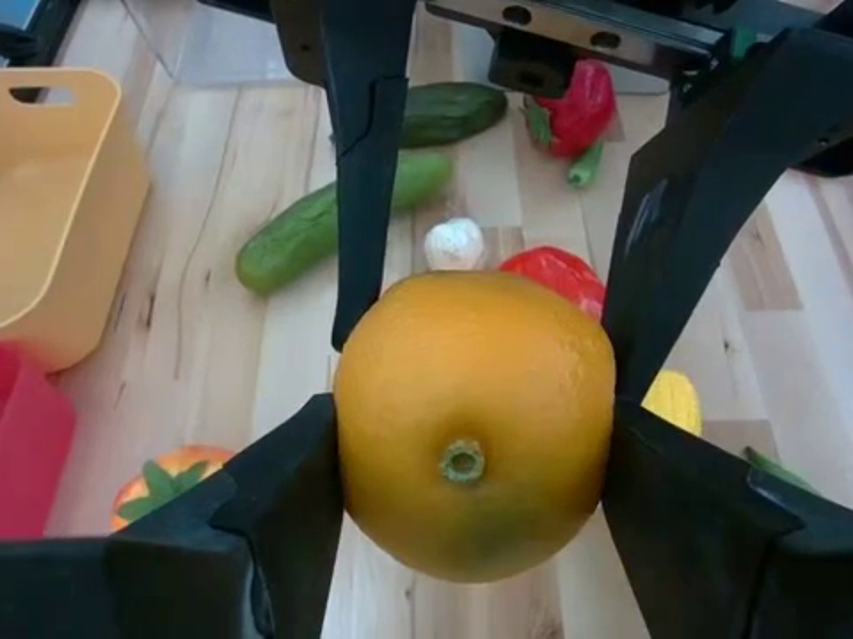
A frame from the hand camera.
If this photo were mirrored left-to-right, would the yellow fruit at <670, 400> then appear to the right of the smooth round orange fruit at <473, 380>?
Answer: no
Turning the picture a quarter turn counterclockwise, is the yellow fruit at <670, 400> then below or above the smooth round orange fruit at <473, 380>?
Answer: above
